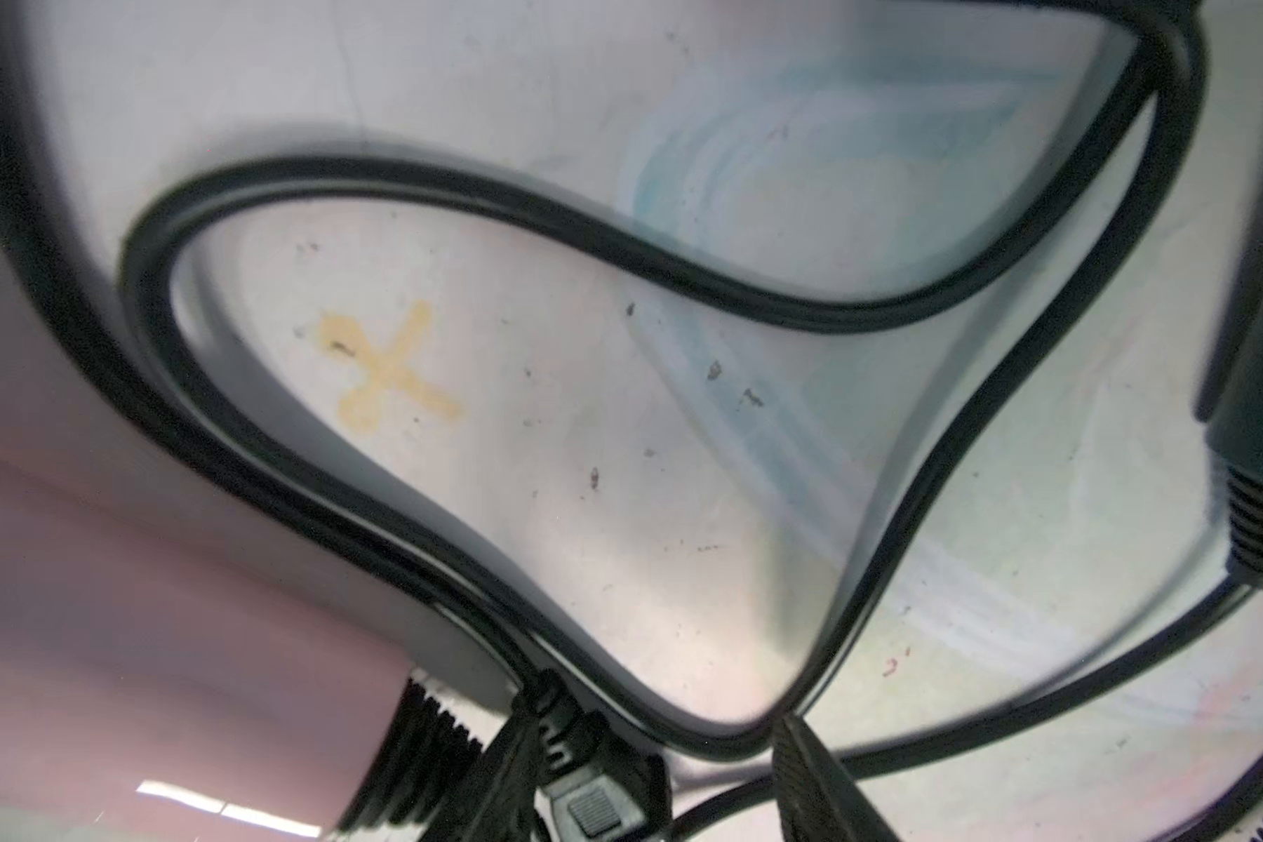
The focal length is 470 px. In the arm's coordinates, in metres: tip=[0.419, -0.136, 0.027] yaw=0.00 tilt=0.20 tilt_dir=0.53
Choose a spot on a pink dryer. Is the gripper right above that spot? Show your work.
Pink dryer: pixel (146, 657)
Where the gripper would land: (649, 669)
Offset right in the image: about -0.075 m
Offset up in the image: about 0.033 m
Image right, in the arm's axes = (cos(yaw), sin(yaw)) = (cos(0.00), sin(0.00)) = (1.000, 0.000)
Image up, in the arm's axes = (-sin(yaw), cos(yaw)) = (0.000, 1.000)
Move = offset right * image right + offset up * image up = -0.075 * (1.000, 0.000) + 0.033 * (0.000, 1.000) = (-0.075, 0.033) m
New position = tip + move = (0.419, -0.136) + (-0.075, 0.033) = (0.344, -0.103) m
Distance to move = sqrt((-0.075)^2 + 0.033^2) = 0.082 m
Lined up (within 0.02 m)? 0.082 >= 0.02, so no
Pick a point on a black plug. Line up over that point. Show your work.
Black plug: pixel (582, 789)
Where the gripper would land: (649, 669)
Offset right in the image: about -0.016 m
Offset up in the image: about -0.013 m
Image right, in the arm's axes = (cos(yaw), sin(yaw)) = (cos(0.00), sin(0.00)) = (1.000, 0.000)
Image up, in the arm's axes = (-sin(yaw), cos(yaw)) = (0.000, 1.000)
Move = offset right * image right + offset up * image up = -0.016 * (1.000, 0.000) + (-0.013) * (0.000, 1.000) = (-0.016, -0.013) m
New position = tip + move = (0.419, -0.136) + (-0.016, -0.013) = (0.403, -0.149) m
Distance to move = sqrt((-0.016)^2 + (-0.013)^2) = 0.021 m
Lined up before the move (within 0.02 m)? 0.021 >= 0.02, so no
